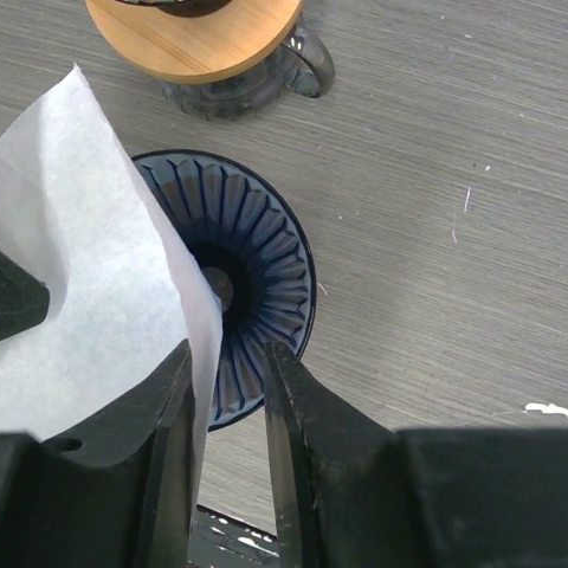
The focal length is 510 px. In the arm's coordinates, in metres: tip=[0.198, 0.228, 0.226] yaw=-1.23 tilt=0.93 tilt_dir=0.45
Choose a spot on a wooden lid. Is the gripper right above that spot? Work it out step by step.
Wooden lid: at (201, 30)
Where the gripper would land: (248, 344)
Offset right in the picture ≈ -0.031 m
Offset up in the picture ≈ 0.155 m
Picture right, in the arm's axes = (cos(yaw), sin(yaw)) = (cos(-1.23), sin(-1.23)) = (0.334, -0.942)
Picture up, in the arm's axes = (-sin(yaw), cos(yaw)) = (0.942, 0.334)
Move = offset right * picture right + offset up * picture up = -0.031 * (0.334, -0.942) + 0.155 * (0.942, 0.334) = (0.136, 0.081) m
New position = tip + move = (0.198, 0.228) + (0.136, 0.081) = (0.334, 0.309) m
Distance to move = sqrt(0.136^2 + 0.081^2) = 0.158 m
Lined up (within 0.02 m)? 0.158 >= 0.02, so no
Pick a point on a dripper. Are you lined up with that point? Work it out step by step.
Dripper: at (255, 249)
Where the gripper would land: (248, 344)
Offset right in the picture ≈ 0.002 m
Offset up in the picture ≈ 0.035 m
Picture right, in the arm's axes = (cos(yaw), sin(yaw)) = (cos(-1.23), sin(-1.23)) = (0.334, -0.942)
Picture up, in the arm's axes = (-sin(yaw), cos(yaw)) = (0.942, 0.334)
Move = offset right * picture right + offset up * picture up = 0.002 * (0.334, -0.942) + 0.035 * (0.942, 0.334) = (0.034, 0.010) m
New position = tip + move = (0.198, 0.228) + (0.034, 0.010) = (0.232, 0.238) m
Distance to move = sqrt(0.034^2 + 0.010^2) = 0.035 m
Lined up (within 0.02 m)? 0.035 >= 0.02, so no
